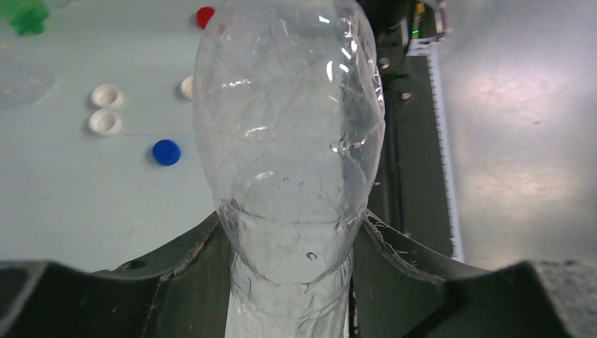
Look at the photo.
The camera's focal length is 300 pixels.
1. Can you tell me whether the white cap seen at [104, 120] or the bottle seen at [288, 94] is closer to the camera?
the bottle
2. Wider than 7 cm? I mean the blue cap seen at [167, 151]. (yes/no)
no
3. What distance separates the bottle seen at [288, 94] from the white cap seen at [104, 120] in centimeters?
36.8 cm
